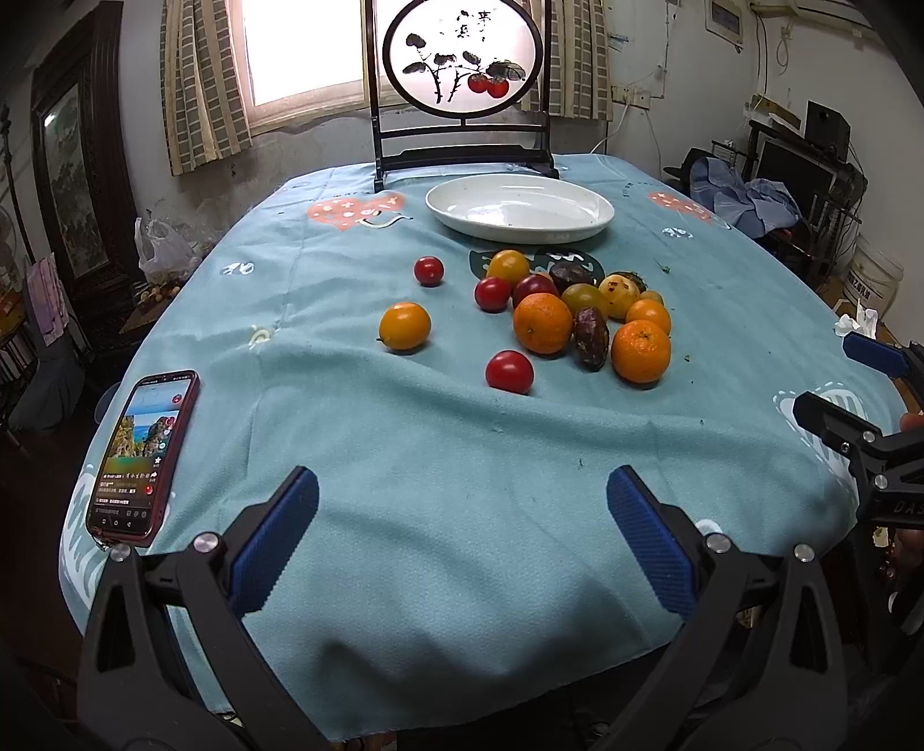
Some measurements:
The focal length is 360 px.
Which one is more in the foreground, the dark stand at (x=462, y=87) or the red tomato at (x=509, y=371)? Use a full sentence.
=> Comparing the dark stand at (x=462, y=87) with the red tomato at (x=509, y=371), the nearer to the camera is the red tomato.
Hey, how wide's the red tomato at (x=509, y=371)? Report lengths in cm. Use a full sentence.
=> The span of the red tomato at (x=509, y=371) from edge to edge is 3.1 centimeters.
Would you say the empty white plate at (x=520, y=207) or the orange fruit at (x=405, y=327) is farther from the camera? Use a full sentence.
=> Of the empty white plate at (x=520, y=207) and the orange fruit at (x=405, y=327), the one sitting further away is the empty white plate.
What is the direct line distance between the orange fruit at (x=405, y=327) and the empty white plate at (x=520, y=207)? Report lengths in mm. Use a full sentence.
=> distance from the orange fruit at (x=405, y=327) to the empty white plate at (x=520, y=207) is roughly 335 millimeters
